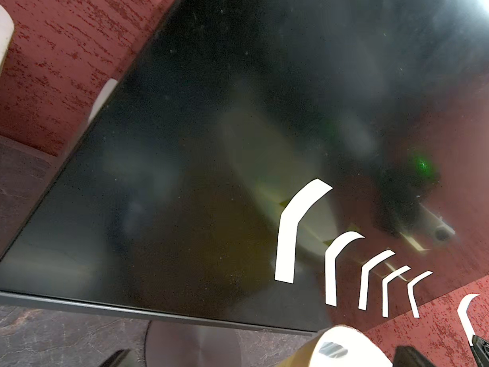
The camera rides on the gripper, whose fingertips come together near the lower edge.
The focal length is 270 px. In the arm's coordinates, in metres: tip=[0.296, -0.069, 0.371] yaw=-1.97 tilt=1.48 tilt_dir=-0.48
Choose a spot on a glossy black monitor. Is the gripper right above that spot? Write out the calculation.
Glossy black monitor: pixel (258, 95)
Spot straight below the gripper: below the image
Error right in the image ~ -0.049 m
Error up in the image ~ 0.076 m
Image right, in the arm's axes = (cos(yaw), sin(yaw)) = (cos(-1.97), sin(-1.97)) = (-0.389, -0.921)
Image up, in the arm's axes = (-sin(yaw), cos(yaw)) = (0.921, -0.389)
Move = error right * image right + error up * image up = -0.049 * (-0.389, -0.921) + 0.076 * (0.921, -0.389) = (0.089, 0.016) m
New position = tip + move = (0.296, -0.069) + (0.089, 0.016) = (0.385, -0.053) m
Distance to move = sqrt(0.089**2 + 0.016**2) = 0.090 m
Lined up (within 0.02 m)? 0.090 >= 0.02, so no
